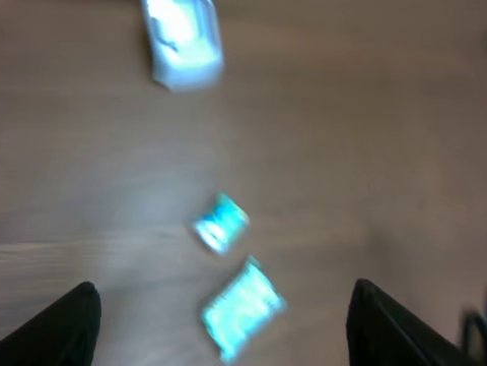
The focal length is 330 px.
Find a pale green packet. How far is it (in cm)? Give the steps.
Position in the image: (242, 309)
Edge pixels: (212, 337), (268, 281)
Size in pixels = sqrt((268 - 212)^2 + (337 - 281)^2) = 79 px
Actual size ≈ 11.4 cm
Distance = focal length * actual size / size in pixels = 330 * 11.4 / 79 = 47.6 cm
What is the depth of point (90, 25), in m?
0.514
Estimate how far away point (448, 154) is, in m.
0.698
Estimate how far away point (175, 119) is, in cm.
52.2
